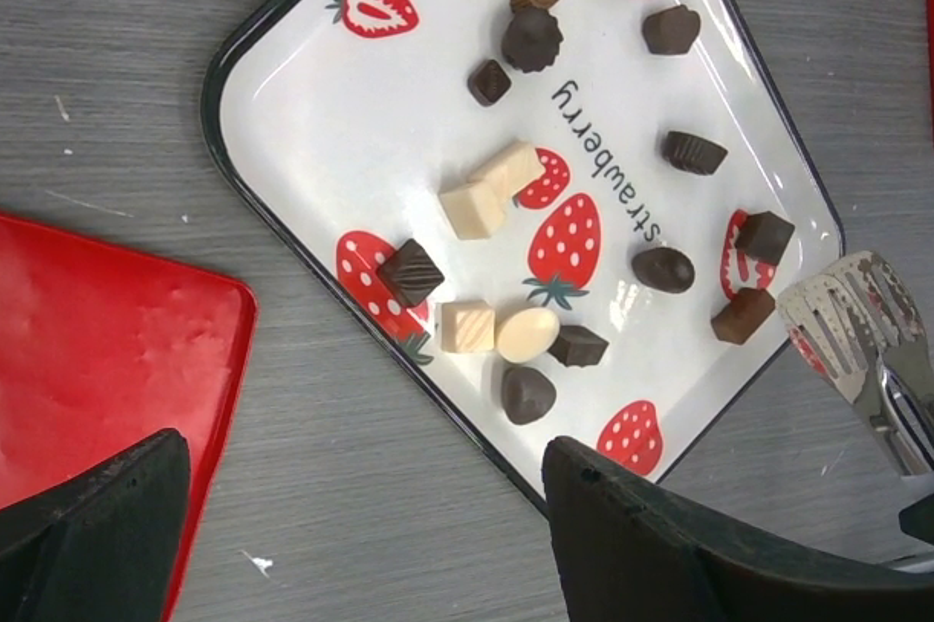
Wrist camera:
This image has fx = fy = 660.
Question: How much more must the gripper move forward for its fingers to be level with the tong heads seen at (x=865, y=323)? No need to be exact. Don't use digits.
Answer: One hundred sixty-seven millimetres.

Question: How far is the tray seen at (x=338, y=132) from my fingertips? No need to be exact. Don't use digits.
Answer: Two hundred twelve millimetres.

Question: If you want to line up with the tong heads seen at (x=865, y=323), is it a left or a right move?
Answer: Right.

